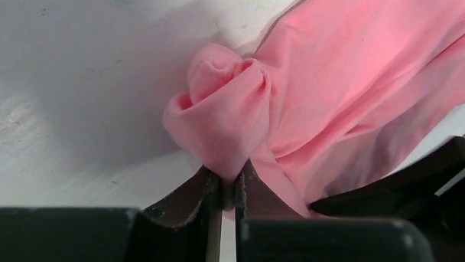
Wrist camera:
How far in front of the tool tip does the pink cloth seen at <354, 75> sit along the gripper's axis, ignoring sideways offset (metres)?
Close to 0.065 metres.
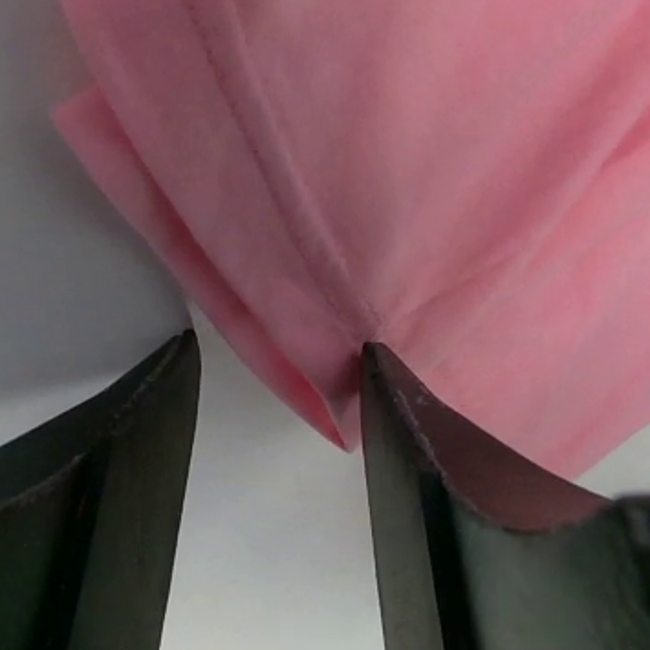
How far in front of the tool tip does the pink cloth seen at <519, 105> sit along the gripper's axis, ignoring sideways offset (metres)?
Close to 0.049 metres.
